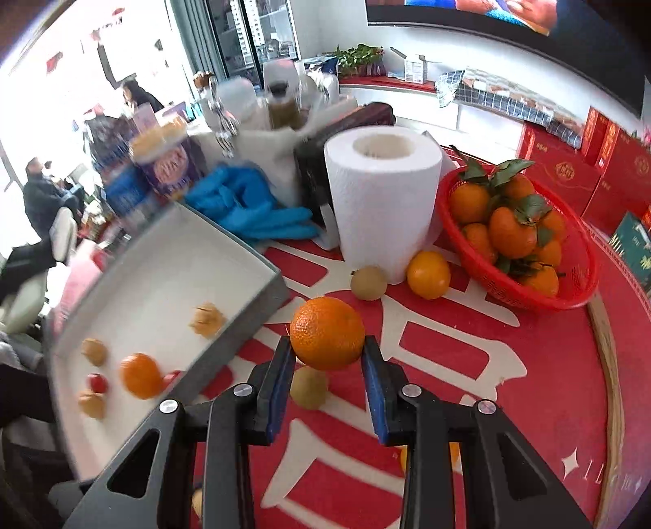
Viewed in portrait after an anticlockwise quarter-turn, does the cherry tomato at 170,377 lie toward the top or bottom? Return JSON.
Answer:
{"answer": "bottom"}
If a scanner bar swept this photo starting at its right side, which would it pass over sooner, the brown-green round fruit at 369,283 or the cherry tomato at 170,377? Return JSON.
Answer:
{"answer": "the brown-green round fruit"}
